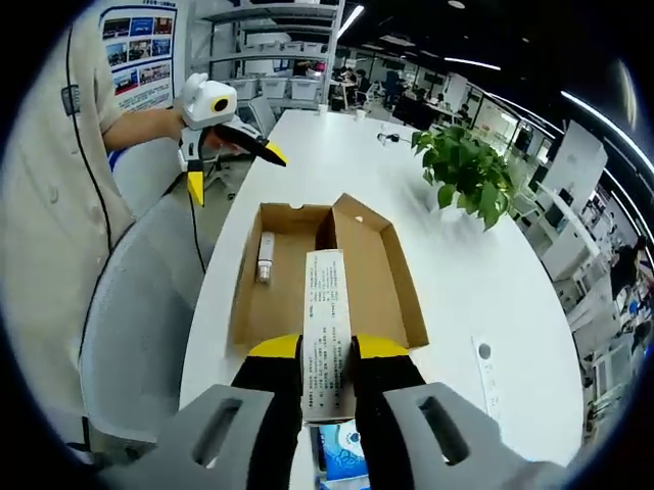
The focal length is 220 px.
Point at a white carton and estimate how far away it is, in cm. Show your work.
Pixel: (327, 327)
Edges: (302, 337), (352, 335)
Size in pixels = √((352 - 302)² + (337 - 335)²) = 50 px
Physical size ≈ 2.7 cm
Distance = focal length × physical size / size in pixels = 220 × 2.7 / 50 = 11.9 cm
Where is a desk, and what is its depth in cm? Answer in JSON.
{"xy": [480, 265], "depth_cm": 51.5}
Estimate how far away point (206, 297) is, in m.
0.357
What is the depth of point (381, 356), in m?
0.084
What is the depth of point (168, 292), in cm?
31.7
